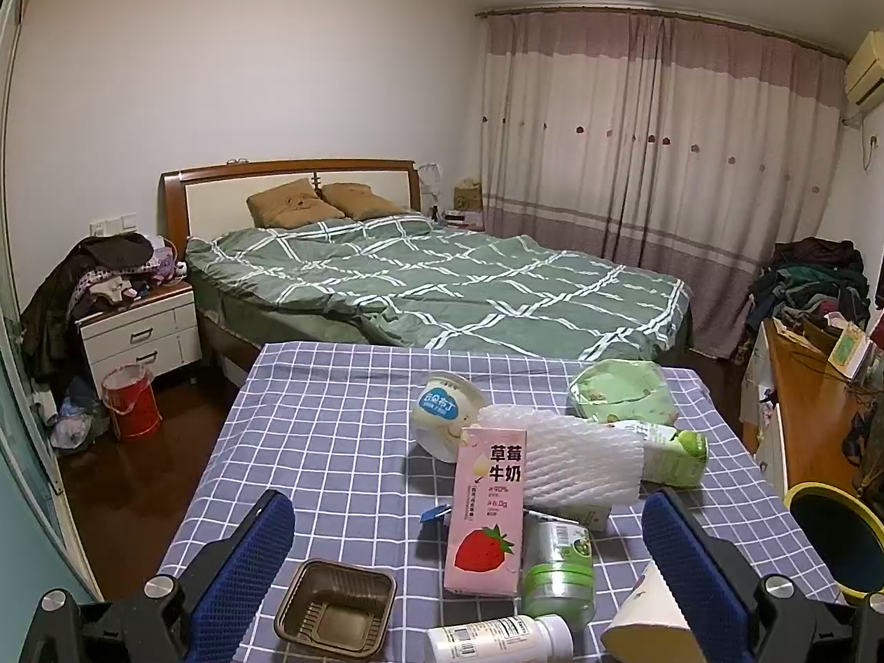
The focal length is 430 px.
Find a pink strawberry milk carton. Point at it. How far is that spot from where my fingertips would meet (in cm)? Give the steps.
Where the fingertips would meet: at (461, 491), depth ≈ 13.1 cm
Pink strawberry milk carton: at (486, 510), depth ≈ 29.4 cm
Forward = object depth − fingertip depth = 29.4 − 13.1 = 16.3 cm
Right of the fingertips ≈ 1.8 cm
Down from the fingertips ≈ 5.8 cm
Distance = √(forward² + right² + down²) = √(16.3² + 1.8² + 5.8²) = 17.4 cm
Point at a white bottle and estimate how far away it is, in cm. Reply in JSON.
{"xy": [499, 645], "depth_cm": 21.3}
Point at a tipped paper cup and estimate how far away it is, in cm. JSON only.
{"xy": [653, 624], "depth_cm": 21.3}
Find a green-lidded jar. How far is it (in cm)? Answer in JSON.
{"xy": [558, 579], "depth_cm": 25.8}
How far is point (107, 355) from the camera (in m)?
1.39
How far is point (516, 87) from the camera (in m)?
2.97
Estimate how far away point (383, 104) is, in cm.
261.2
